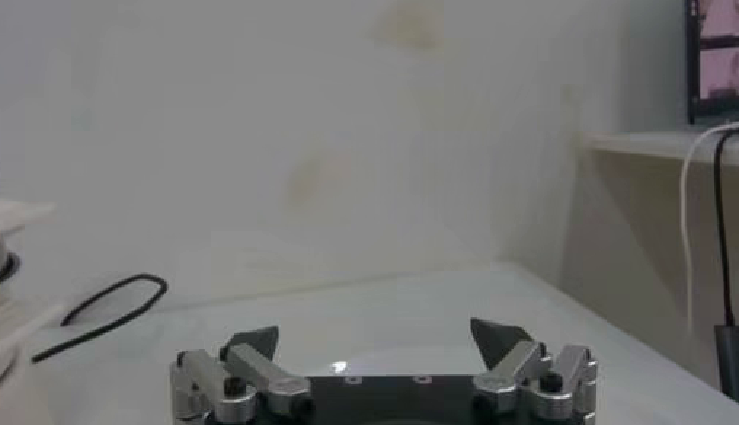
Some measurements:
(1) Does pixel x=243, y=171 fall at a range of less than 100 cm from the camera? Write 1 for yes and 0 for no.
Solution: 1
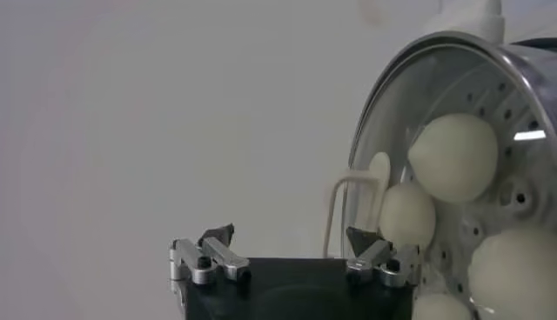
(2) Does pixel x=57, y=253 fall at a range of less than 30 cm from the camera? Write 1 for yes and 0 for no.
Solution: 0
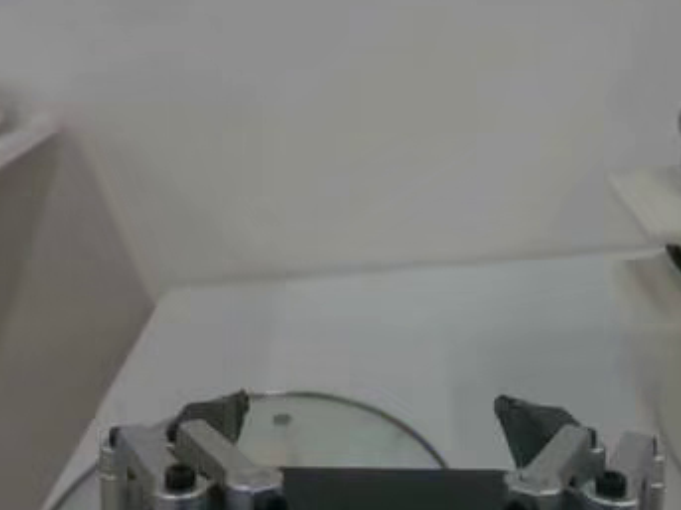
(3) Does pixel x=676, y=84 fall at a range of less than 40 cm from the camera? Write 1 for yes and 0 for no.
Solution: 0
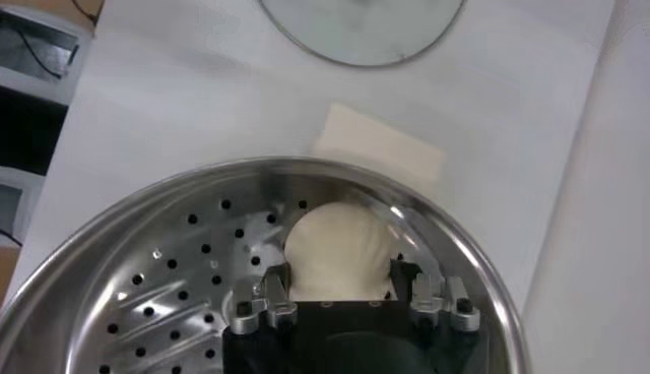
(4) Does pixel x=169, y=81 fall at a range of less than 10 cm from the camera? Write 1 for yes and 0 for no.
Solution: 0
